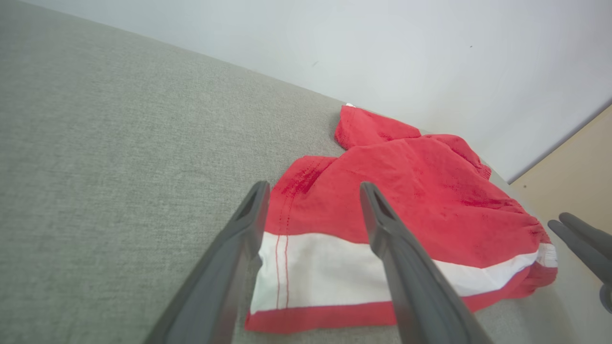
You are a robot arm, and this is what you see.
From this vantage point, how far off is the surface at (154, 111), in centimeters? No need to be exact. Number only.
18
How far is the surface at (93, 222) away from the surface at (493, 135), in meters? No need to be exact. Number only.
1.15
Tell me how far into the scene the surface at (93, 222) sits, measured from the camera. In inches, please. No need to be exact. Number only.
4
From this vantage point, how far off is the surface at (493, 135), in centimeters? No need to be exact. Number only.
87
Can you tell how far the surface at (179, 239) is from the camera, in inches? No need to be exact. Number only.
5
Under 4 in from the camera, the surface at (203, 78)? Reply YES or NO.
NO
